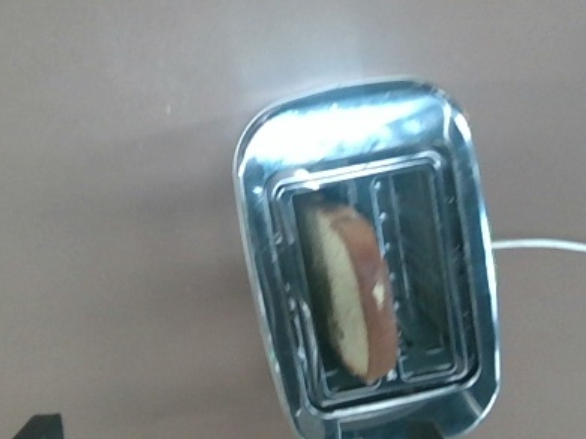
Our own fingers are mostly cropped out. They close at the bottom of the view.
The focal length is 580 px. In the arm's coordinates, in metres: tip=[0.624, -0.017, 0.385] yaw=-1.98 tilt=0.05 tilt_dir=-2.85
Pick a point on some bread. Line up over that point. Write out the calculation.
Bread: at (354, 286)
Going straight down, the gripper lands at: (249, 263)
Offset right in the picture ≈ 0.059 m
Offset up in the picture ≈ -0.004 m
Picture right, in the arm's axes = (cos(yaw), sin(yaw)) = (cos(-1.98), sin(-1.98)) = (-0.398, -0.917)
Picture up, in the arm's axes = (-sin(yaw), cos(yaw)) = (0.917, -0.398)
Move = offset right · picture right + offset up · picture up = 0.059 · (-0.398, -0.917) + (-0.004) · (0.917, -0.398) = (-0.027, -0.053) m
Target = tip + move = (0.624, -0.017) + (-0.027, -0.053) = (0.597, -0.070) m
Length of the move = √((-0.027)² + (-0.053)²) = 0.059 m
Lined up already (within 0.02 m)? 0.059 ≥ 0.02, so no
